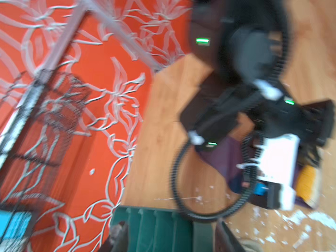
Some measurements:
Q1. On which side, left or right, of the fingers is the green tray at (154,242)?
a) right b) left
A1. b

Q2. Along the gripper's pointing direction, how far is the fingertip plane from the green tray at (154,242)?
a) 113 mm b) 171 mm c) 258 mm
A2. b

